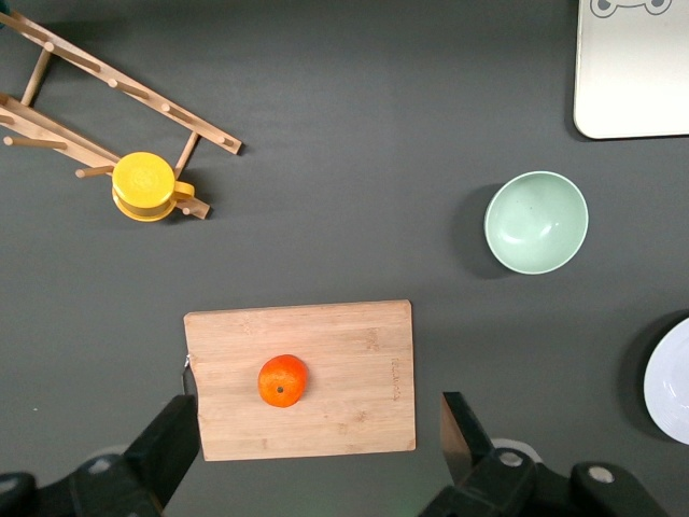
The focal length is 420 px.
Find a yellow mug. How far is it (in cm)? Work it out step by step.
Position in the image: (146, 191)
Edge pixels: (118, 162), (171, 211)
Size in pixels = √((171 − 118)² + (211 − 162)²) = 72 px
Real size ≈ 8.6 cm
Depth = focal length × real size ÷ size in pixels = 420 × 8.6 ÷ 72 = 50.2 cm
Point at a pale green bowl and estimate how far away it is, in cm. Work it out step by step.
Position in the image: (536, 215)
Edge pixels: (499, 260), (574, 184)
Size in pixels = √((574 − 499)² + (260 − 184)²) = 107 px
Real size ≈ 13.3 cm
Depth = focal length × real size ÷ size in pixels = 420 × 13.3 ÷ 107 = 52.2 cm
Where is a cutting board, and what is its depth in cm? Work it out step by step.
Position in the image: (355, 408)
Edge pixels: (197, 387), (412, 375)
Size in pixels = √((412 − 197)² + (387 − 375)²) = 215 px
Real size ≈ 32.2 cm
Depth = focal length × real size ÷ size in pixels = 420 × 32.2 ÷ 215 = 62.9 cm
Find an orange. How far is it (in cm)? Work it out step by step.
Position in the image: (283, 376)
Edge pixels: (283, 355), (283, 406)
Size in pixels = 406 − 355 = 51 px
Real size ≈ 6.8 cm
Depth = focal length × real size ÷ size in pixels = 420 × 6.8 ÷ 51 = 56.0 cm
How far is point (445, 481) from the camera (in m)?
0.666
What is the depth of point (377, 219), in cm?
59.2
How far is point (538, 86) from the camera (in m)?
0.560
